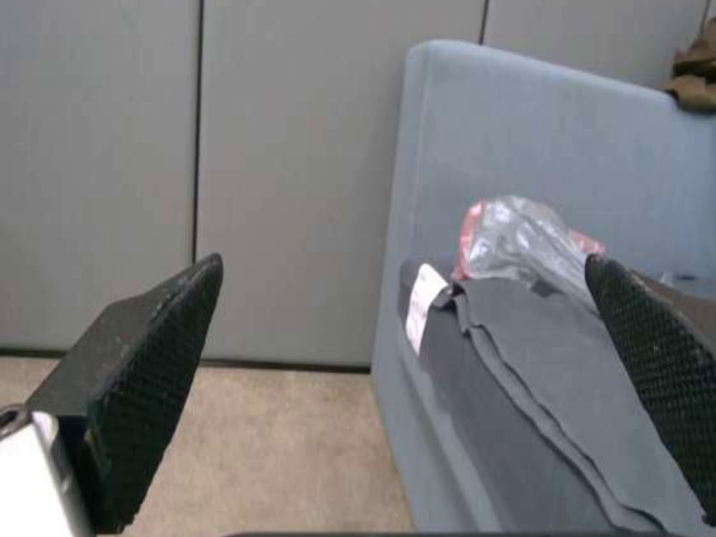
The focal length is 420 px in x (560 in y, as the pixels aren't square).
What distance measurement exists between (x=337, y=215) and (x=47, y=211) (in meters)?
0.571

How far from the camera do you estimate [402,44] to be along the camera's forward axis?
84.2 cm

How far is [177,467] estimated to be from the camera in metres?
0.647

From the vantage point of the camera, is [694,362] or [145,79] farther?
[145,79]

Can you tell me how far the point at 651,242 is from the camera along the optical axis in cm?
83.2

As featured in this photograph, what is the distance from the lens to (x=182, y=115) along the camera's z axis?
0.806 m

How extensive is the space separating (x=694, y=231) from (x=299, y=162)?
81.8cm

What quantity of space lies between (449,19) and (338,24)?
0.763 ft

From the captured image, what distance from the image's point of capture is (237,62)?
0.796m

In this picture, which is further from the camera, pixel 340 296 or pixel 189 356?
pixel 340 296

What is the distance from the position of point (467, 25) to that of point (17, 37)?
0.839 meters

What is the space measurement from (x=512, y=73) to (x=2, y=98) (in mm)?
921

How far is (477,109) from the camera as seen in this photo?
29.43 inches

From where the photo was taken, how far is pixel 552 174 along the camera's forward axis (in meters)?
0.785

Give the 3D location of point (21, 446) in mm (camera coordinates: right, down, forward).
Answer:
(-53, 21, 66)

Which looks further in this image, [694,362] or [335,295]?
[335,295]

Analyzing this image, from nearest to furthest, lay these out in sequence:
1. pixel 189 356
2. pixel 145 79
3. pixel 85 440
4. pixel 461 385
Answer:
pixel 85 440 → pixel 189 356 → pixel 461 385 → pixel 145 79

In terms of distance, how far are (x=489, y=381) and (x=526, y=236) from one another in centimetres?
23.5

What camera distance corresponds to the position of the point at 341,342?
101.2 centimetres

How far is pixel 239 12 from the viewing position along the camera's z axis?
772mm

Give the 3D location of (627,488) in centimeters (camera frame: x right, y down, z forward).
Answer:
(18.0, 11.1, 27.1)

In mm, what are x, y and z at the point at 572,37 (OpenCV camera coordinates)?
(480, -389, 898)

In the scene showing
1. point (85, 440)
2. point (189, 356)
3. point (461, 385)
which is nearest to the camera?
point (85, 440)
